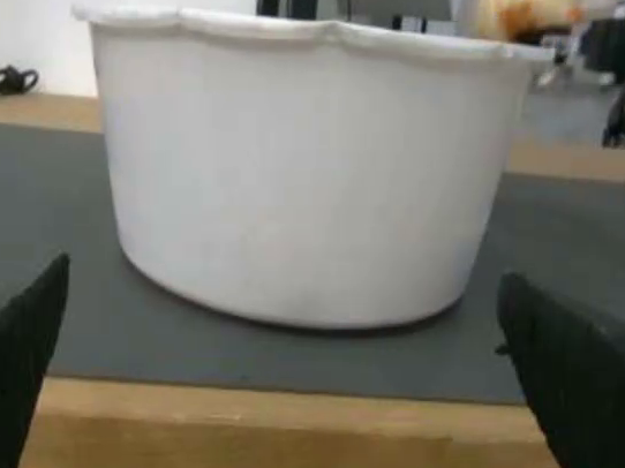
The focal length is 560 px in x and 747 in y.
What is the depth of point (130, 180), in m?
0.253
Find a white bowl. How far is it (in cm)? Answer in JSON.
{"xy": [306, 171], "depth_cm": 21.7}
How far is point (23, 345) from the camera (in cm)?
10.6
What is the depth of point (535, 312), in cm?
11.6
